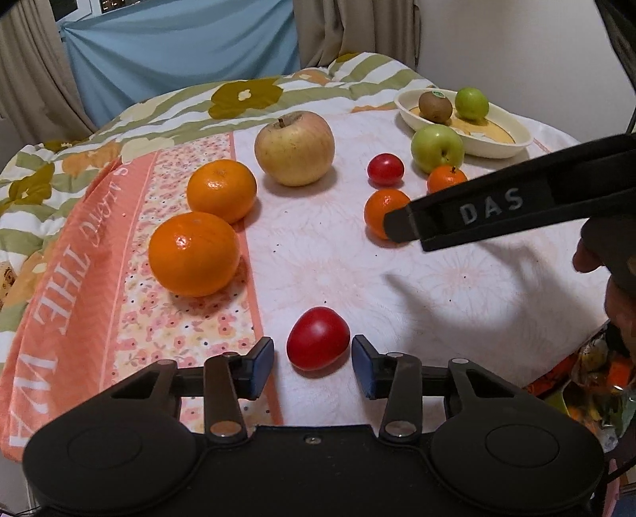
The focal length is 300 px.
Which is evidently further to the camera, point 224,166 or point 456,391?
point 224,166

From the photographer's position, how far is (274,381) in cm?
15.7

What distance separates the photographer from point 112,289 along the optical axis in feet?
0.67

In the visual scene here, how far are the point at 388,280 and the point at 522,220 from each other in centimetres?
12.9

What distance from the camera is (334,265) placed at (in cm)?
20.7

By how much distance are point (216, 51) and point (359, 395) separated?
5.231 feet

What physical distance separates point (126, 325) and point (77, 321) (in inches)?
1.52

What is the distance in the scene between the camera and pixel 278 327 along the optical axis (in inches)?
7.03

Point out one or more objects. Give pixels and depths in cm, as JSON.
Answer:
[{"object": "pale tablecloth", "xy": [457, 286], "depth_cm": 18.8}, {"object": "red tomato", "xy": [318, 338], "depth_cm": 14.3}]

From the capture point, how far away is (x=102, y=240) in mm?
231

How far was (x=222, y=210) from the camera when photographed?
0.22m

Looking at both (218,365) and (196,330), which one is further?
(196,330)

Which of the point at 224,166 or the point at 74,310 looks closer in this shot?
the point at 74,310

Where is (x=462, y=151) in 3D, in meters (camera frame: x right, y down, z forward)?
(0.145, -0.121, 0.244)

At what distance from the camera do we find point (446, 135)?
239mm

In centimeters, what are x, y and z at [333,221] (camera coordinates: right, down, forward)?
(1.6, -4.4, 23.5)

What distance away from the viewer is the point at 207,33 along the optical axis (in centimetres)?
100.9

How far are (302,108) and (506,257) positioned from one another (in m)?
0.78
